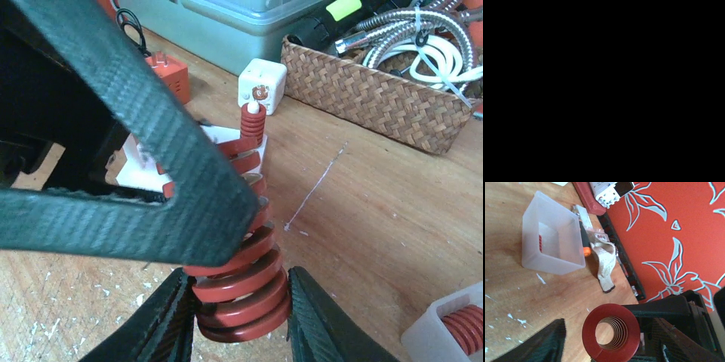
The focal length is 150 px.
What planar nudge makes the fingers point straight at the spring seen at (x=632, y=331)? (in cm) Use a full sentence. The in-plane displacement between the gripper axis and the spring seen at (x=632, y=331) amounts to 1.6 centimeters to the right and 0.3 centimeters down.
